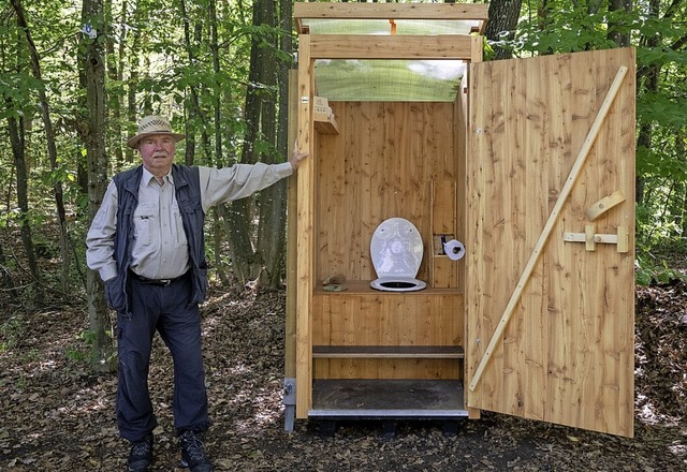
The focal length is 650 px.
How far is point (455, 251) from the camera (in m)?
4.477
